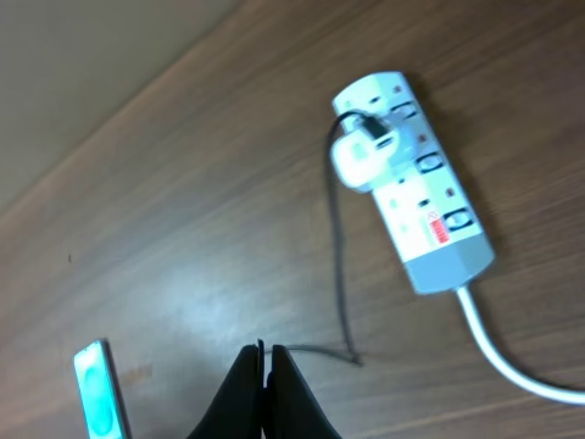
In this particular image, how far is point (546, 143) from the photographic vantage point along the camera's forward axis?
327mm

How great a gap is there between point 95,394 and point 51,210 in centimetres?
30.7

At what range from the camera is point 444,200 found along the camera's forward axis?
33.3cm

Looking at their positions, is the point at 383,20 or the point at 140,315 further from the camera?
the point at 140,315

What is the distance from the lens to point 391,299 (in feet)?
1.188

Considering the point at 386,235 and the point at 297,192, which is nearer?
the point at 386,235

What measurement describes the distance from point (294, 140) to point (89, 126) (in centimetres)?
36.6

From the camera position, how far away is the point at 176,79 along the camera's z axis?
1.754 ft

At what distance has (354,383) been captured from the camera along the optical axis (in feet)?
1.202

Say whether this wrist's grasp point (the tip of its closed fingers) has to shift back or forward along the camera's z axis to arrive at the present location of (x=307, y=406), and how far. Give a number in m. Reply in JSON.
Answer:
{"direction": "back", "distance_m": 0.030}

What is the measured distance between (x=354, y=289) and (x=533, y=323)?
0.143 metres

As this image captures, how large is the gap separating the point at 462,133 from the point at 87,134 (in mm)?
545

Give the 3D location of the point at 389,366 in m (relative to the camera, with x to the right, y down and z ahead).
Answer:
(0.085, 0.130, 0.355)

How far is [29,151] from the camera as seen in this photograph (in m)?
0.597

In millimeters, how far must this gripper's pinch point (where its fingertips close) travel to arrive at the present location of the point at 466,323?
285

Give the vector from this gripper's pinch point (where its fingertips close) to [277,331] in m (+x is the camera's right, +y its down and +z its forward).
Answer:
(-0.010, 0.081, 0.314)

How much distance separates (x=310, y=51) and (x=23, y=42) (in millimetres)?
335

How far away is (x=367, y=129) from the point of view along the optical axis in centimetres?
33.4

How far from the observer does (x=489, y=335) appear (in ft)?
1.063

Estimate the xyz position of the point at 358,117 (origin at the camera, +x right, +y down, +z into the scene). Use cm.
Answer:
(6.1, -9.5, 37.3)

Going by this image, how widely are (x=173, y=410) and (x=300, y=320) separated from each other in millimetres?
199

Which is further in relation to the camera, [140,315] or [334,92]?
[140,315]

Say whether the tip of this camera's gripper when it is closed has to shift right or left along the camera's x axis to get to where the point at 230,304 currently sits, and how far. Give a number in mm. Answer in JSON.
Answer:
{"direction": "left", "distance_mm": 63}

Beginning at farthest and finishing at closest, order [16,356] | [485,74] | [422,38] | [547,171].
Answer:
[16,356]
[422,38]
[485,74]
[547,171]

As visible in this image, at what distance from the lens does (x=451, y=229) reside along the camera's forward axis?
32.5cm

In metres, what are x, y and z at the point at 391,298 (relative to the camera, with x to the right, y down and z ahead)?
(0.089, 0.071, 0.362)

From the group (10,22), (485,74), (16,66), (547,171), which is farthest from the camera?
(16,66)
